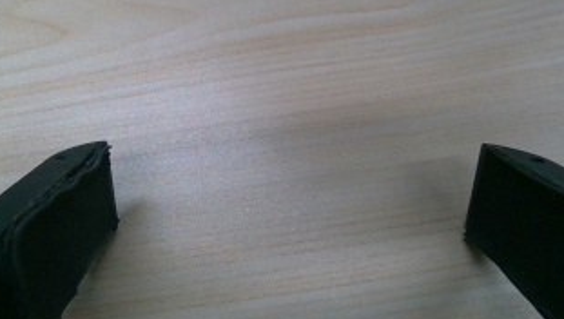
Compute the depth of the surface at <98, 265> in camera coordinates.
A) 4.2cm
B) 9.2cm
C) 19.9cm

B)

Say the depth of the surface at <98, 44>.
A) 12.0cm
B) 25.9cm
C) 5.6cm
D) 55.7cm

A)

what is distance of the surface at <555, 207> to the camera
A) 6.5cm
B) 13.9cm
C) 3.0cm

A)

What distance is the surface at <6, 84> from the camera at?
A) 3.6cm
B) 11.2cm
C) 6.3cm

B)

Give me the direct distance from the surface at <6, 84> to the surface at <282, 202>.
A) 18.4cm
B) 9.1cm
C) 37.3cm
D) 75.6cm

B)

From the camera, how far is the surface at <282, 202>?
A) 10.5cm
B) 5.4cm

A)

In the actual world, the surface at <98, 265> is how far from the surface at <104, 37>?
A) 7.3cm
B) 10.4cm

A)

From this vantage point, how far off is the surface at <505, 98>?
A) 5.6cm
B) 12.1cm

B)

